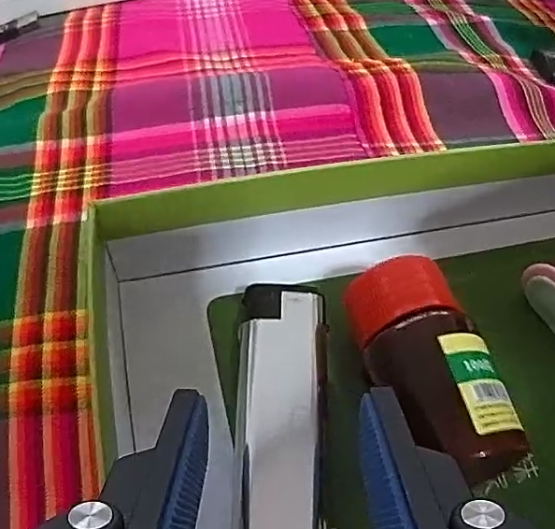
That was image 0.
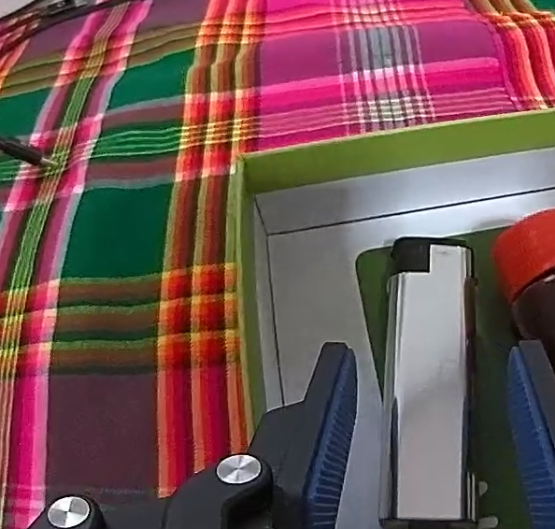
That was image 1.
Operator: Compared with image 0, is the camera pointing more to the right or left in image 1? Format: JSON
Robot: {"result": "left"}
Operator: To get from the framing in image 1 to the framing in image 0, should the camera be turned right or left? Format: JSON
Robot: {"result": "right"}
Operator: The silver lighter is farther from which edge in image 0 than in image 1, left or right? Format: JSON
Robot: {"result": "right"}
